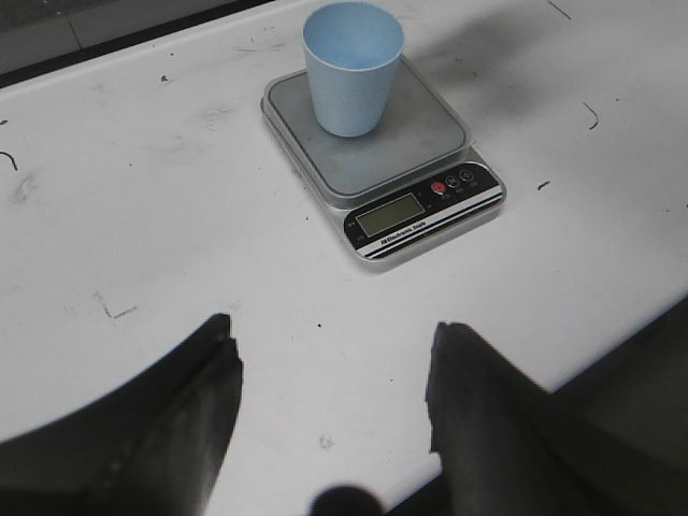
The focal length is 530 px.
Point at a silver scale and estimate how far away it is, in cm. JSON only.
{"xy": [400, 188], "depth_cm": 43.7}
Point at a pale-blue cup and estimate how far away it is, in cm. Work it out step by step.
Position in the image: (352, 38)
Edge pixels: (306, 69), (396, 69)
Apparent span = 396 − 306 = 90 px
True span ≈ 6.5 cm
Distance from the camera = focal length × true span ÷ apparent span = 530 × 6.5 ÷ 90 = 38.3 cm
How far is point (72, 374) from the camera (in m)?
0.366
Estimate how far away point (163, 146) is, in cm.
47.8
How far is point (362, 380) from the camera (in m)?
0.372
